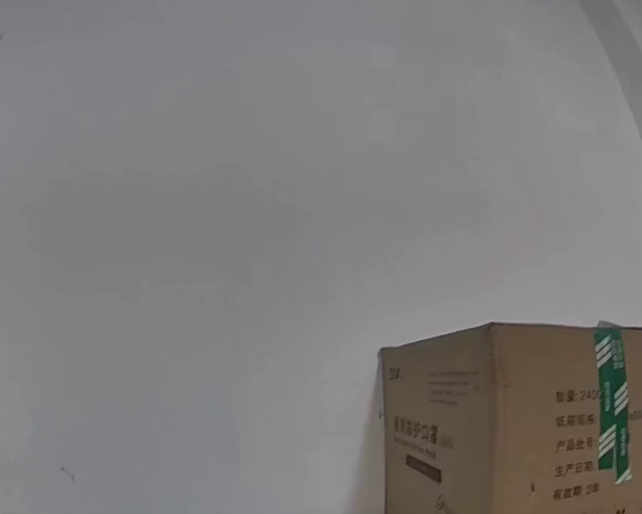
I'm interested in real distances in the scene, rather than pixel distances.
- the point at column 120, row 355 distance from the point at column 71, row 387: 17.8 cm
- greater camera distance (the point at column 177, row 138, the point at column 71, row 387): the point at column 177, row 138
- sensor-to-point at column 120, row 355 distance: 110.9 cm
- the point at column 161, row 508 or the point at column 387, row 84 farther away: the point at column 387, row 84
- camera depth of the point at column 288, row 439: 112.7 cm
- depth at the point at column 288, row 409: 115.1 cm
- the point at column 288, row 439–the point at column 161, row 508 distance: 41.7 cm
